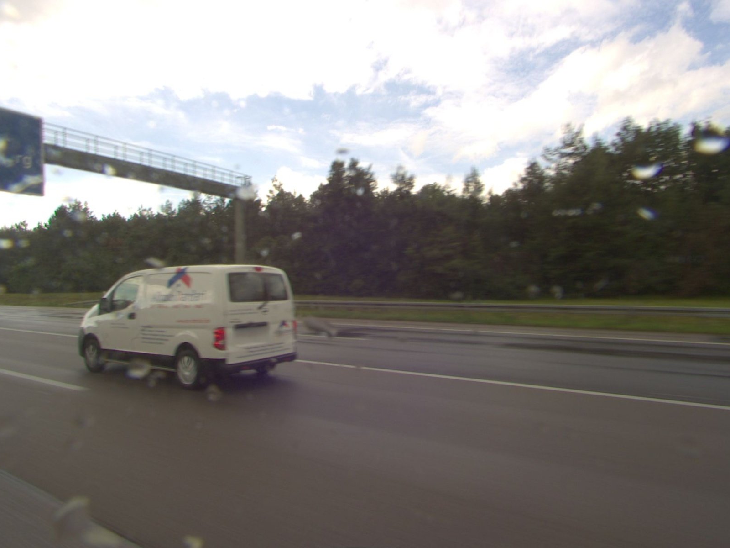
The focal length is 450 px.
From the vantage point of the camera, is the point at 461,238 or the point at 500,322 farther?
the point at 461,238

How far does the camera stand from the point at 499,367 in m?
8.46

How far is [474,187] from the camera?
118ft

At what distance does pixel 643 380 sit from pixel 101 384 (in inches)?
346

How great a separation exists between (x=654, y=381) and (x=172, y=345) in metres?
7.66

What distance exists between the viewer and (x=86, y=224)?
71.4ft

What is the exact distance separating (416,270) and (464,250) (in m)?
3.56

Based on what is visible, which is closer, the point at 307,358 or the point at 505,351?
the point at 307,358

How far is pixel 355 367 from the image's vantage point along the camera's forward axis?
862 centimetres

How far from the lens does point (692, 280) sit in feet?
93.5

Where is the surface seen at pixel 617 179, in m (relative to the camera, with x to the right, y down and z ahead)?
(17.21, -6.17, 31.06)

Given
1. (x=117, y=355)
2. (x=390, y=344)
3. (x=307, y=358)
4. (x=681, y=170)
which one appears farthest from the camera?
(x=681, y=170)

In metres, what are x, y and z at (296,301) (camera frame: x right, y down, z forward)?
(-1.12, 0.43, 7.29)

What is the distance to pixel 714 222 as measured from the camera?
90.7 feet

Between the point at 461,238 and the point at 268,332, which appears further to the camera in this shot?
the point at 461,238

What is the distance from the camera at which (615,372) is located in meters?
7.94

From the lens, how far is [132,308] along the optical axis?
7489 mm

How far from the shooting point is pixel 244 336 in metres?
5.95

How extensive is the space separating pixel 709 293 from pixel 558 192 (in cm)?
1084

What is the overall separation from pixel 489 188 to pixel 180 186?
22135 mm

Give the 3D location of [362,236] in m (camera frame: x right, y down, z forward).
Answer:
(-0.20, -2.73, 33.98)

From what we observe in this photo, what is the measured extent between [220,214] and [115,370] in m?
51.8

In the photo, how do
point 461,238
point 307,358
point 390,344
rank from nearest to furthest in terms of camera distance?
point 307,358 < point 390,344 < point 461,238
